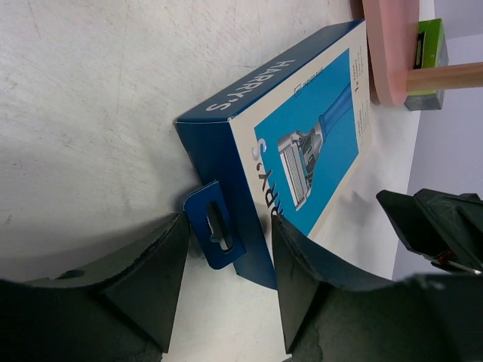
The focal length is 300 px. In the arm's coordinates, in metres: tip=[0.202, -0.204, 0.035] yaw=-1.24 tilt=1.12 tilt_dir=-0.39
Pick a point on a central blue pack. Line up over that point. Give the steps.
Central blue pack: pixel (275, 145)
Spot straight below the gripper: (230, 218)
Error right in the image ≈ 0.018 m
Error up in the image ≈ 0.037 m
Image right, in the arm's axes = (cos(yaw), sin(yaw)) = (cos(-1.24), sin(-1.24)) = (0.325, -0.946)
Image up, in the arm's axes = (-sin(yaw), cos(yaw)) = (0.946, 0.325)
Move = error right × image right + error up × image up = 0.018 × (0.325, -0.946) + 0.037 × (0.946, 0.325) = (0.041, -0.005) m
New position = tip + move = (0.202, -0.204) + (0.041, -0.005) = (0.243, -0.209) m
Distance to move = √(0.041² + (-0.005)²) = 0.041 m
Lined up to begin with (within 0.02 m)? 0.041 ≥ 0.02, so no
